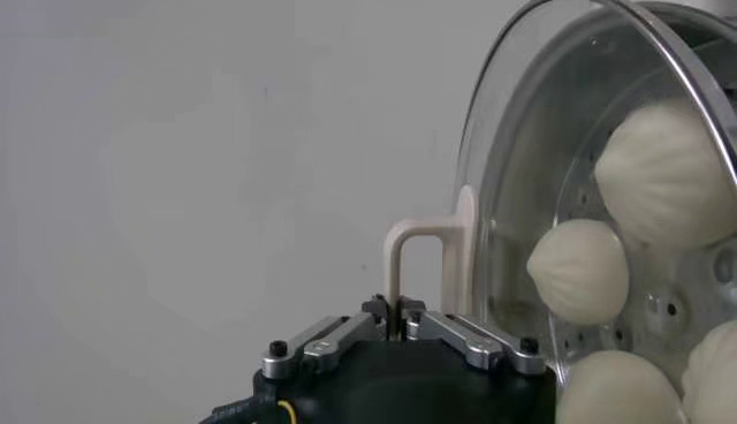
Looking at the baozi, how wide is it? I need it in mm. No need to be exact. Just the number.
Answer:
62
